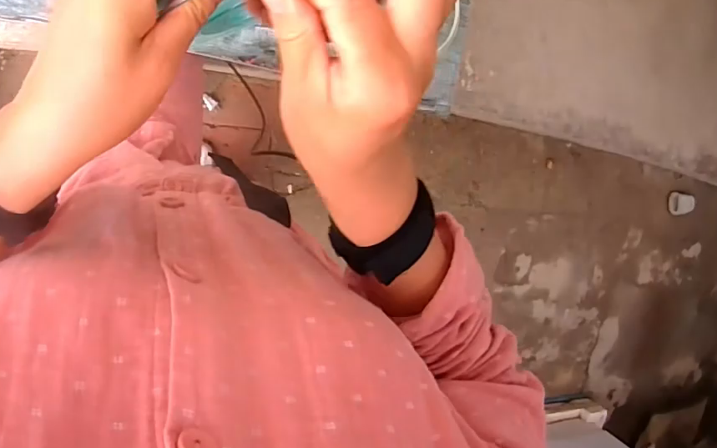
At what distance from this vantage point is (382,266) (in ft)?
0.94

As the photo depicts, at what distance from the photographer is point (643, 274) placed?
1.96m

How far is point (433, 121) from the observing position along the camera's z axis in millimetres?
1475

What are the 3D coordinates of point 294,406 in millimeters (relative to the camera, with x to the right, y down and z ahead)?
(-23, 72, 193)

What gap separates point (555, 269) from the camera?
1.68 meters

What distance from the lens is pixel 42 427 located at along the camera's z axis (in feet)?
0.45

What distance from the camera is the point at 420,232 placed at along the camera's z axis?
28.9 cm

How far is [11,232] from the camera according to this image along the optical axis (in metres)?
0.20

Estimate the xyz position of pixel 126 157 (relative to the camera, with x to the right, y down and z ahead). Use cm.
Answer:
(-20.7, -6.0, 42.5)

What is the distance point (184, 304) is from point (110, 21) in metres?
0.12

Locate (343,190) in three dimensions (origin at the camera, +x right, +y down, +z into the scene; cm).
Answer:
(-0.7, -1.6, 24.2)

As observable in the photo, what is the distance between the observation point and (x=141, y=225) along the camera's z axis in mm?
268

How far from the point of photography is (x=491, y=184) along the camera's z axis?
1.58m
